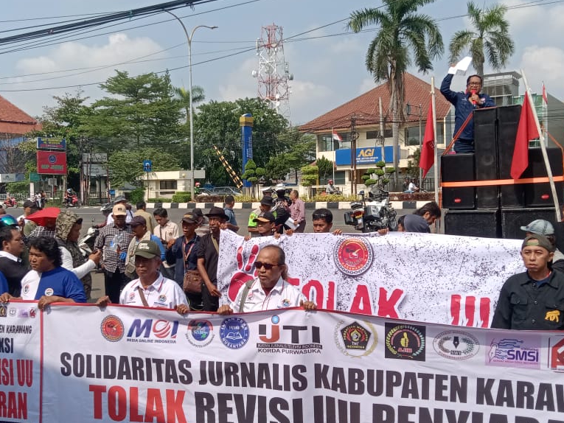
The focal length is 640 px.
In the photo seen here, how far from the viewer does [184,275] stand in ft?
24.1

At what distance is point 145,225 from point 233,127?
52632mm

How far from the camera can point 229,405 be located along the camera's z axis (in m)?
4.02

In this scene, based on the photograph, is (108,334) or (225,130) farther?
(225,130)

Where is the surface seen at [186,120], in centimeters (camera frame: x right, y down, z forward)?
(-903, -864, 6061)

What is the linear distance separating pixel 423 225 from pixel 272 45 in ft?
231

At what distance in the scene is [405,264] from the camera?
20.8ft

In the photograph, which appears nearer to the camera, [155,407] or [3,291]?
[155,407]

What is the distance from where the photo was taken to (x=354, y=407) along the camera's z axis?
3.83 meters

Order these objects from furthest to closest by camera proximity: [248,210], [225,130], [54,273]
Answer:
[225,130] > [248,210] > [54,273]

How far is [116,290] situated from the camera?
7.56 meters

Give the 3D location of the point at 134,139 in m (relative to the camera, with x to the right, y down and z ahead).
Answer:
(-13.02, -6.35, 56.23)

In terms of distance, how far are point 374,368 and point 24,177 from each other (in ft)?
196

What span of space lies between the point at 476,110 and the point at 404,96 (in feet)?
99.8

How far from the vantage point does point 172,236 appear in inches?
376

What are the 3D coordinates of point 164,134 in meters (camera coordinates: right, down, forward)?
(-10.16, -6.67, 55.23)

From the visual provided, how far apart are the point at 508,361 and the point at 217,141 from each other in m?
56.2

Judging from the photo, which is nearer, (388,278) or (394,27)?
(388,278)

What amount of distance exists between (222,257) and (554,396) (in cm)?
411

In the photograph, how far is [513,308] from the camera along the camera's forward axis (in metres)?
4.19

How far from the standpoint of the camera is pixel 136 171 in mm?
52040

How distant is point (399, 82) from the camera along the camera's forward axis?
37171mm

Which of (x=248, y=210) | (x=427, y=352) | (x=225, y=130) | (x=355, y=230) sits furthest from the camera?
(x=225, y=130)
